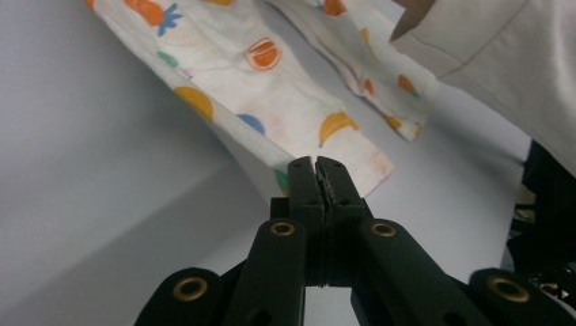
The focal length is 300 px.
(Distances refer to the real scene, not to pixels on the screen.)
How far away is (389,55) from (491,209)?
0.17m

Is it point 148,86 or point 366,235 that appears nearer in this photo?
point 366,235

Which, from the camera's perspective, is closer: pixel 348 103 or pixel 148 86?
pixel 148 86

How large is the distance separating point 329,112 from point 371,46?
0.12 meters

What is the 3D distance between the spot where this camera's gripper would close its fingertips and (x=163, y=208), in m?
0.07

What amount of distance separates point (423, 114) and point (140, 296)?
0.25m

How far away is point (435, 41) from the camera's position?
0.635 feet

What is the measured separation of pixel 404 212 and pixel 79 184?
187mm

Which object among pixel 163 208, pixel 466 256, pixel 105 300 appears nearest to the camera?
pixel 105 300

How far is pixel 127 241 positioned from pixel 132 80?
8.7 centimetres

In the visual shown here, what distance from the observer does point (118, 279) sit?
0.12 metres

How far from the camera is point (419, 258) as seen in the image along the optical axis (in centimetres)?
6.1

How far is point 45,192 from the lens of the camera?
119mm

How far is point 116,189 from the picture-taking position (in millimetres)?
130

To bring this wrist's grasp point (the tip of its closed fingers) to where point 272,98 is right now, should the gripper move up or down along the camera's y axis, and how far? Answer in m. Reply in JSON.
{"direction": "up", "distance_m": 0.049}

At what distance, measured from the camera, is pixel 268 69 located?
20.1 cm

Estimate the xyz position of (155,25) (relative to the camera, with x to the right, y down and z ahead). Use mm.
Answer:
(-81, -85, 180)

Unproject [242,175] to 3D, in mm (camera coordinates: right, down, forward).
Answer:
(-24, 7, 159)

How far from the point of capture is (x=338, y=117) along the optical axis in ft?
0.69

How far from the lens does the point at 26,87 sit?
135mm

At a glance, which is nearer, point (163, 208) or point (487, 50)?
point (163, 208)

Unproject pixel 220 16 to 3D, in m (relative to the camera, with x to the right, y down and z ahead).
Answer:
(-0.047, -0.104, 0.210)

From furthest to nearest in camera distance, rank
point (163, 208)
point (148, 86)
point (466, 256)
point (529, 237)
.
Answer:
point (529, 237)
point (466, 256)
point (148, 86)
point (163, 208)

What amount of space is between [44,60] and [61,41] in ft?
0.05

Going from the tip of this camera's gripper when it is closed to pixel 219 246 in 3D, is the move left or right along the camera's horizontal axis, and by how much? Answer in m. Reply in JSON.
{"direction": "left", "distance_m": 0.042}

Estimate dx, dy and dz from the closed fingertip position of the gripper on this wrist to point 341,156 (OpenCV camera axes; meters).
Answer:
(0.026, -0.010, 0.083)

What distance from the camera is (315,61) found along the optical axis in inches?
9.31
